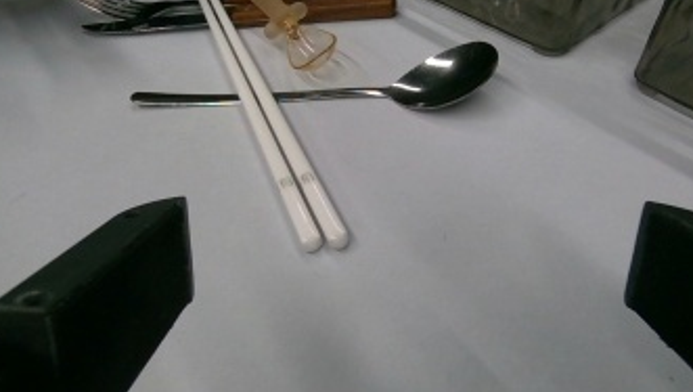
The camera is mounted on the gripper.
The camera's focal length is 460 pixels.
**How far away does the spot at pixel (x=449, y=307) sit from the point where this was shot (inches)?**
5.7 in

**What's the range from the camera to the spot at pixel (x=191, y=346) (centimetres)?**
14.9 cm

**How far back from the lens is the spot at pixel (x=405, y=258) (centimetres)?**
15.8 cm

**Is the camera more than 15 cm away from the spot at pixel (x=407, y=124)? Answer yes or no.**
Yes

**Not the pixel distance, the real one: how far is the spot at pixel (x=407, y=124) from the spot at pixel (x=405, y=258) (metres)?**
0.069 m

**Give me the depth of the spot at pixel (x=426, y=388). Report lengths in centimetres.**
13.1 cm

